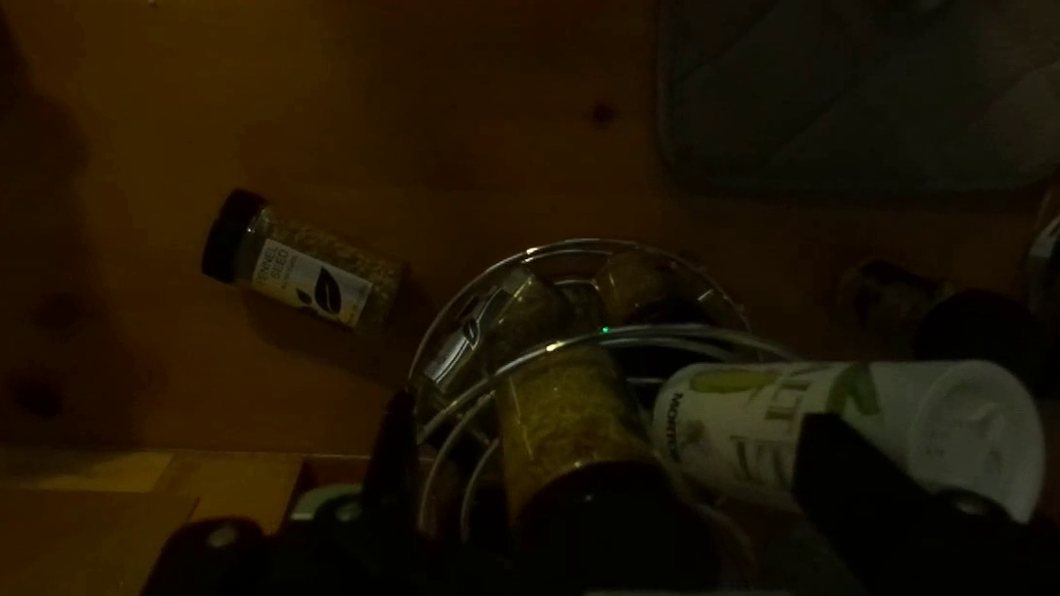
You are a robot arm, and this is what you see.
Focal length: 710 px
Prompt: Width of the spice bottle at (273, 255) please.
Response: Approximately 1.5 inches

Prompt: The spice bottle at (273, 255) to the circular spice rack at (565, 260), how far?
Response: Approximately 5.7 inches

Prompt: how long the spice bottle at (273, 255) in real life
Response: Approximately 3.4 inches

